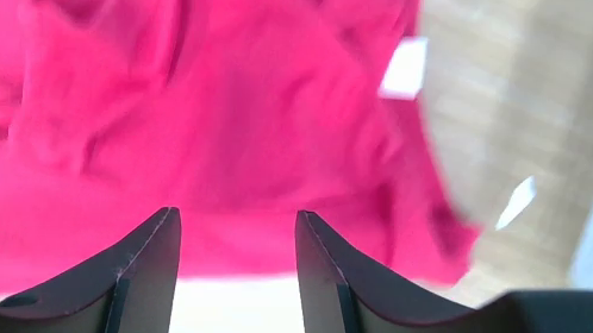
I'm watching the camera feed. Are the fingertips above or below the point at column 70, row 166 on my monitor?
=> below
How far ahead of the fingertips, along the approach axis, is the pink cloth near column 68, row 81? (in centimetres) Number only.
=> 10.9
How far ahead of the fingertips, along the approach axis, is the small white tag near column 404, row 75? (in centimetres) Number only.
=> 11.2
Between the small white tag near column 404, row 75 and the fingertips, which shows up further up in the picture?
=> the small white tag near column 404, row 75
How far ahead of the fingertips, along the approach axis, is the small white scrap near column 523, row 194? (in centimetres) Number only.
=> 6.9
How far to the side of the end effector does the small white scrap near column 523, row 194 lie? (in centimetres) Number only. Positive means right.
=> +15.6
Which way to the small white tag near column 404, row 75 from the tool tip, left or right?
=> right
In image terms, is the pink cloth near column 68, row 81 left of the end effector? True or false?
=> true
